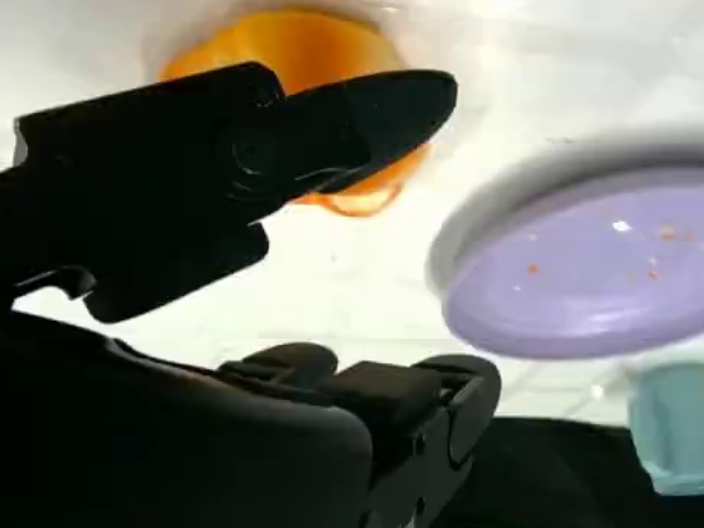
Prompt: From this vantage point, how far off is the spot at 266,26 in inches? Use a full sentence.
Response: The image puts the spot at 266,26 at a depth of 8.0 inches.

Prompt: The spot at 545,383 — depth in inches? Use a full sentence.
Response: From the viewpoint of this photo, the spot at 545,383 is 21.0 inches away.

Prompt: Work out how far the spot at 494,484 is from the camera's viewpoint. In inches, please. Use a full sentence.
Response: As far as I can tell, the spot at 494,484 is 30.4 inches from the camera.

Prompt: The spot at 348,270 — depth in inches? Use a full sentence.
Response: Relative to the camera, the spot at 348,270 sits at a depth of 13.8 inches.

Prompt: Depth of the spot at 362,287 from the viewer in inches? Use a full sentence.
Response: The image puts the spot at 362,287 at a depth of 14.5 inches.

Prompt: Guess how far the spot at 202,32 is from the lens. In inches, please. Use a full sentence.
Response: The estimated depth of the spot at 202,32 from the camera is 8.4 inches.

